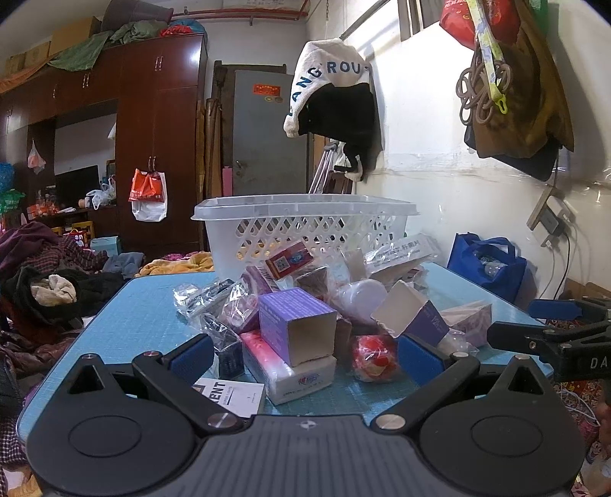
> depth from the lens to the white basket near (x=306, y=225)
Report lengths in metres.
I'd say 0.317 metres.
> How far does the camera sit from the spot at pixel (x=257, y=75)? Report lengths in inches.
Its depth is about 92.3 inches.
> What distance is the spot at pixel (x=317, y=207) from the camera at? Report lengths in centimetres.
Depth: 30.7 centimetres.
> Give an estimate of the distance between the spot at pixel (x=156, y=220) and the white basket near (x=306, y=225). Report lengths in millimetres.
Close to 2329 millimetres.
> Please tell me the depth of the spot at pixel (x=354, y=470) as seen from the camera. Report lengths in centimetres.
Around 4.6 centimetres.
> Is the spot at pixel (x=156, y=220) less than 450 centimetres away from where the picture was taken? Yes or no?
yes
